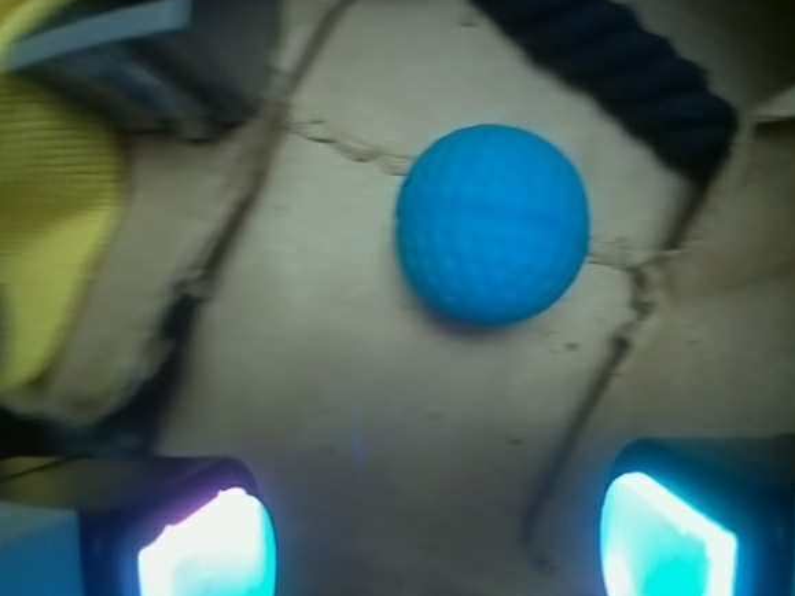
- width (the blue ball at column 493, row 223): 4 cm.
